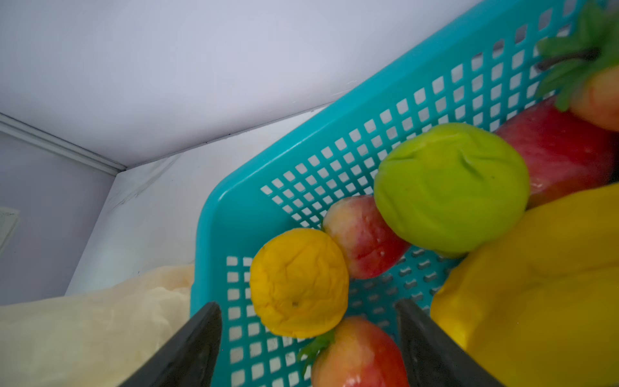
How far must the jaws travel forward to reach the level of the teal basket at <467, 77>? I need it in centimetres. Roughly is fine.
approx. 7 centimetres

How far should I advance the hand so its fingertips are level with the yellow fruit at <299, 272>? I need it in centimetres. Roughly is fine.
approx. 3 centimetres

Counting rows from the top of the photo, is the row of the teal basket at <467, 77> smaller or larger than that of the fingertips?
smaller

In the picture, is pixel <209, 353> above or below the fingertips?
below

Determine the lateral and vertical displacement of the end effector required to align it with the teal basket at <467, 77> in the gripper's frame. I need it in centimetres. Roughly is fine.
right: 9 centimetres, then up: 8 centimetres

